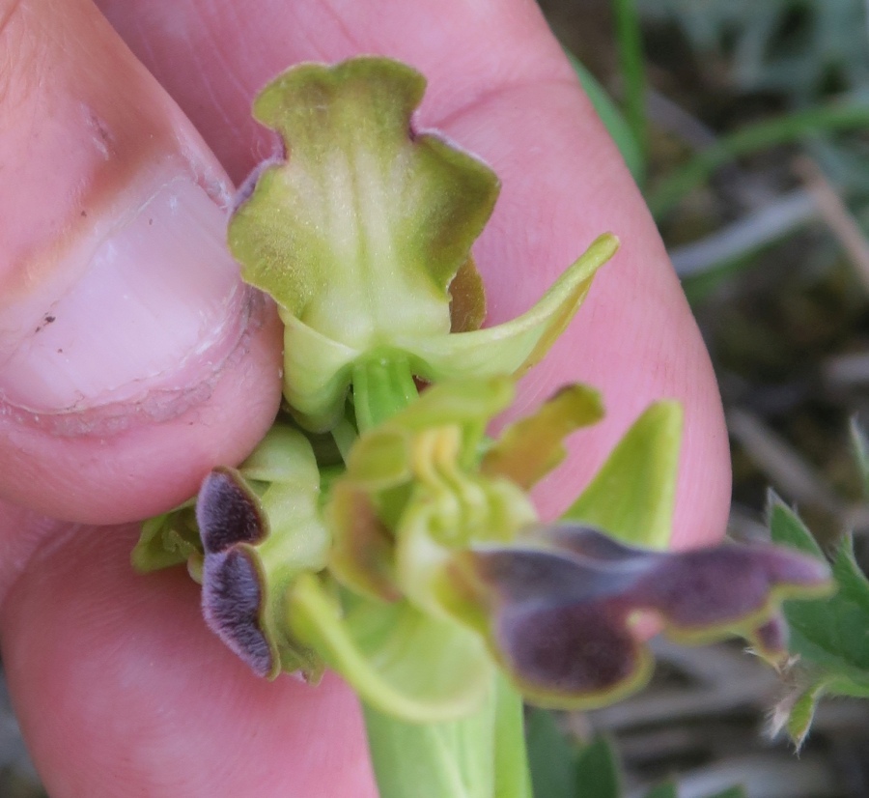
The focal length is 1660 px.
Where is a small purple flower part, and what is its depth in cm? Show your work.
Position in the image: (604, 600)
Opposite edges: (460, 617), (825, 585)
Size in pixels = √((825 - 460)² + (617 - 585)²) = 366 px
True size ≈ 1.5 cm
Distance from the camera = focal length × true size / size in pixels = 1660 × 1.5 / 366 = 6.8 cm
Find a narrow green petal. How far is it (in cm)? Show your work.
Position in the image: (514, 333)
Opposite edges: (425, 378), (618, 244)
Size in pixels = √((618 - 425)² + (378 - 244)²) = 235 px
True size ≈ 1.2 cm
Distance from the camera = focal length × true size / size in pixels = 1660 × 1.2 / 235 = 8.5 cm
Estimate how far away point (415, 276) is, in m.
0.09
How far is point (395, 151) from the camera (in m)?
0.08
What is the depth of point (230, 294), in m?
0.09
